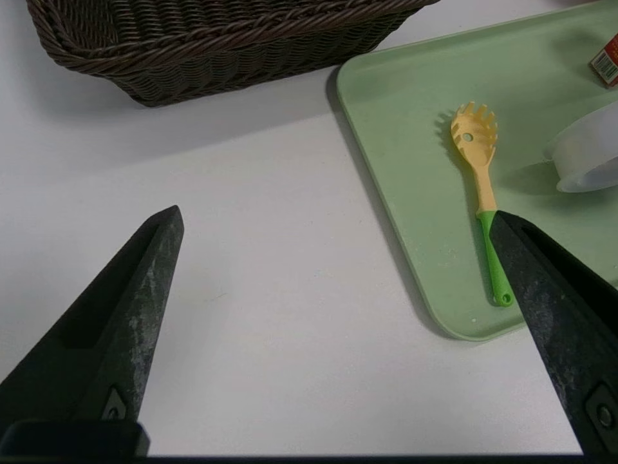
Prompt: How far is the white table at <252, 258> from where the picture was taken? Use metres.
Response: I'd say 0.326m.

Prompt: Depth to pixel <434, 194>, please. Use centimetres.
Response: 35.3cm.

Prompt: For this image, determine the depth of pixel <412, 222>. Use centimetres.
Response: About 34.3cm.

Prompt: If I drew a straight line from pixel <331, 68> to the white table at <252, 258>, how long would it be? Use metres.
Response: Just about 0.198m.

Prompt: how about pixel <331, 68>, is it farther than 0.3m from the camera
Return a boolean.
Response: true

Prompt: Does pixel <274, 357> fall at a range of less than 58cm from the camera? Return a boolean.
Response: true

